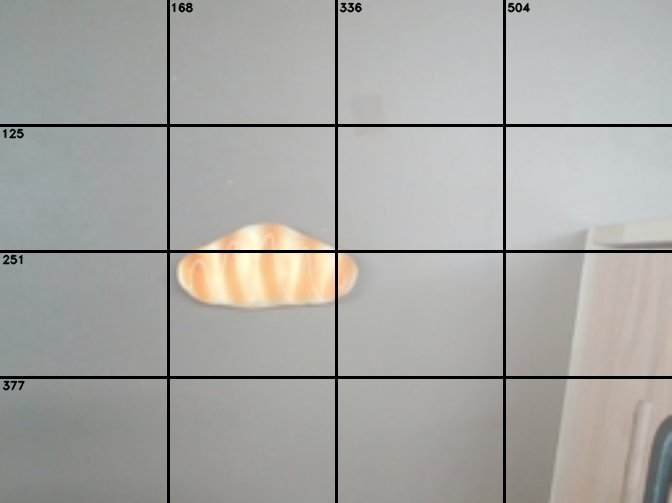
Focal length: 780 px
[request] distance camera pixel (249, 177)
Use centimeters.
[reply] 61.7
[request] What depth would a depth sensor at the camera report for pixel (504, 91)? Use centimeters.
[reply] 61.5
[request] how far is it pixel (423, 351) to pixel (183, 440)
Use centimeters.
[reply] 20.7
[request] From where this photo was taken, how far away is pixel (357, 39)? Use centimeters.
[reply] 61.7
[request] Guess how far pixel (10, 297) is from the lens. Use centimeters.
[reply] 61.9
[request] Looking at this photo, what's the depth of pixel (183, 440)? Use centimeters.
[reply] 61.6
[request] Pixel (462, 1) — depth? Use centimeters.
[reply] 61.6
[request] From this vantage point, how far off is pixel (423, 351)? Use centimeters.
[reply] 61.5
